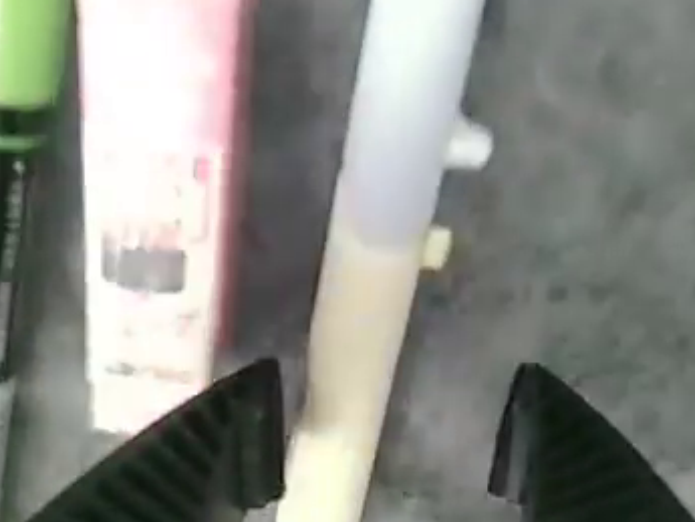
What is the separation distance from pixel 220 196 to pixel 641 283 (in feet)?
0.186

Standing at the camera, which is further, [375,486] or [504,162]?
[375,486]

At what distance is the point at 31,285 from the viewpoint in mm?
121

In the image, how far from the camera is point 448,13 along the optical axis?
0.095 meters

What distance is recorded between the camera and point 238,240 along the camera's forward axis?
4.53 inches

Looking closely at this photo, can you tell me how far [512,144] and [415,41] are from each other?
0.022 metres

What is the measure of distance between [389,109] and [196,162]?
0.072 feet

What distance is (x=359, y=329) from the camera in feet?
0.375

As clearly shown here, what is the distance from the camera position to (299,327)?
0.124 meters

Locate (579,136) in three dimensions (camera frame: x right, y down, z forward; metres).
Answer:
(0.028, -0.015, 0.111)

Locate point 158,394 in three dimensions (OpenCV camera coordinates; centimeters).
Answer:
(-2.3, 1.6, 11.3)

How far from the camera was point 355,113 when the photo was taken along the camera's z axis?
0.104m

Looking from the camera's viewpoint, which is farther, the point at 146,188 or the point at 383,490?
the point at 383,490

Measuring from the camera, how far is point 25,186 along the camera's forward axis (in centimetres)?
10.8

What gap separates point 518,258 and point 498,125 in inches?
0.73

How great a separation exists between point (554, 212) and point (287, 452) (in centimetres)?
5.1

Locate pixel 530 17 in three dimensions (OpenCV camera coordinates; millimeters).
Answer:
(21, -28, 104)

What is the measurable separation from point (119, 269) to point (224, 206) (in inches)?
0.58

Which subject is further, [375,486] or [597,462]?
[375,486]

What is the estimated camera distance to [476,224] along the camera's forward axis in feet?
0.382

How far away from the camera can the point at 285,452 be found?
131mm
